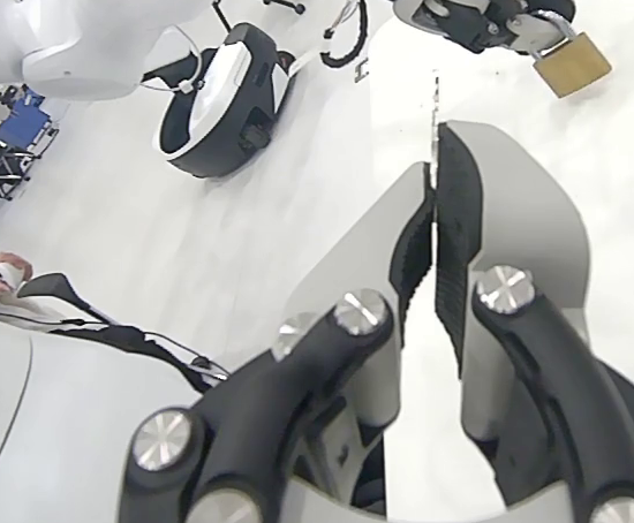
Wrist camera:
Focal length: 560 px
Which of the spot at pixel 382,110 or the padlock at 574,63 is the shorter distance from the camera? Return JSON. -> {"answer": "padlock at 574,63"}
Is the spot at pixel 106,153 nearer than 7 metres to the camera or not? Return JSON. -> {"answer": true}
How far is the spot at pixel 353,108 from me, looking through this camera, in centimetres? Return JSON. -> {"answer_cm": 173.1}
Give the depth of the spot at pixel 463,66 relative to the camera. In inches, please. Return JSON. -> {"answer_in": 18.9}
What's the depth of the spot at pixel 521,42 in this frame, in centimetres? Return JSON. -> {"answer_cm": 32.9}
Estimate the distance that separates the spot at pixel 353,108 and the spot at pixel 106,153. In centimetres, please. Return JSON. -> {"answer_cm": 244.0}
